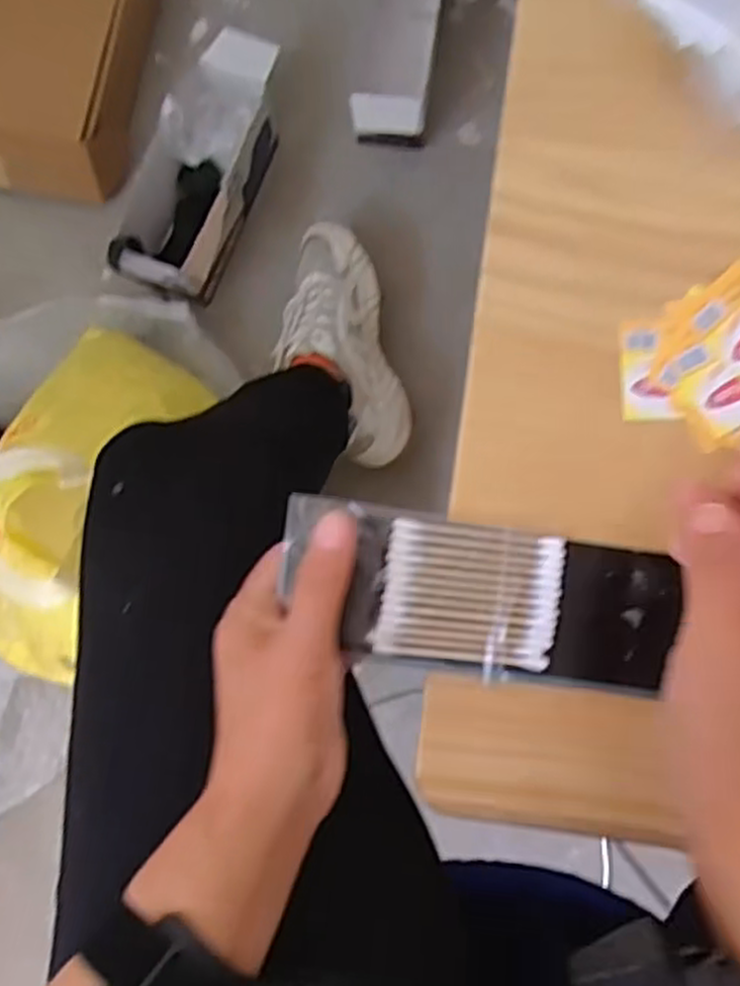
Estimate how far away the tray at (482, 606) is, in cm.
32.9
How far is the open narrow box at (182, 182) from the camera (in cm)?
83.5
